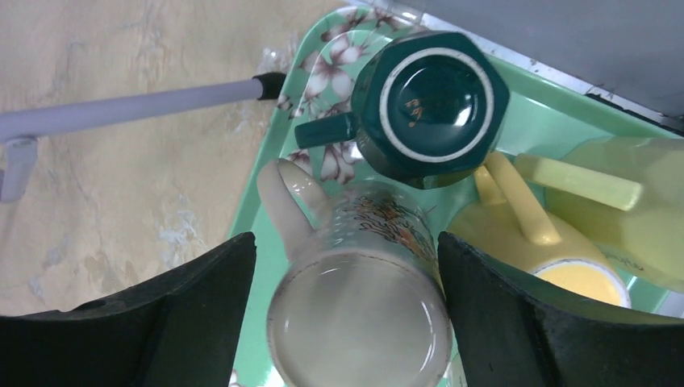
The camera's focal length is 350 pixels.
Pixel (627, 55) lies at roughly 23cm from the camera.
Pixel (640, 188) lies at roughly 17cm from the camera.
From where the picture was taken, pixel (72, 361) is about 5cm away.
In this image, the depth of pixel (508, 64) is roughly 23cm.
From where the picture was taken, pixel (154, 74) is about 27cm away.
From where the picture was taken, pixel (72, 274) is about 31cm away.
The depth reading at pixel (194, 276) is 9cm.
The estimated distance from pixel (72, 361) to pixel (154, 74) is 27cm.
